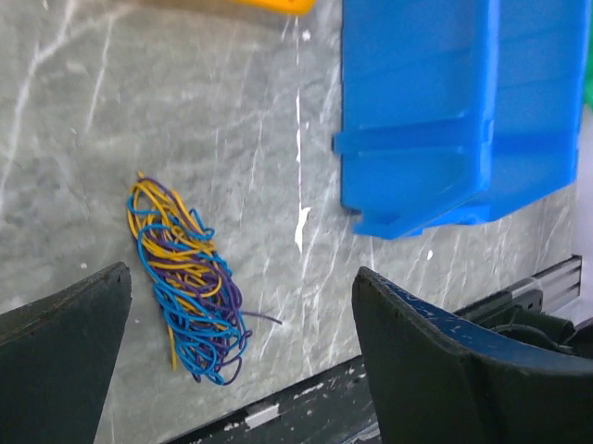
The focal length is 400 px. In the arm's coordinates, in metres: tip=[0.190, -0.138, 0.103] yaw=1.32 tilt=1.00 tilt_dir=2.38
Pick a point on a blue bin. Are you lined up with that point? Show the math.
Blue bin: at (527, 156)
Spot straight below the gripper: (156, 248)
Offset right in the image: about 0.282 m
Offset up in the image: about 0.063 m
Image right, in the arm's axes = (cos(yaw), sin(yaw)) = (cos(1.32), sin(1.32)) = (0.248, 0.969)
Image up, in the arm's axes = (-sin(yaw), cos(yaw)) = (-0.969, 0.248)
Move = offset right * image right + offset up * image up = 0.282 * (0.248, 0.969) + 0.063 * (-0.969, 0.248) = (0.009, 0.289) m
Target = tip + move = (0.190, -0.138) + (0.009, 0.289) = (0.199, 0.151) m
Length of the move = sqrt(0.009^2 + 0.289^2) = 0.289 m
Lined up (within 0.02 m)? 0.289 >= 0.02, so no
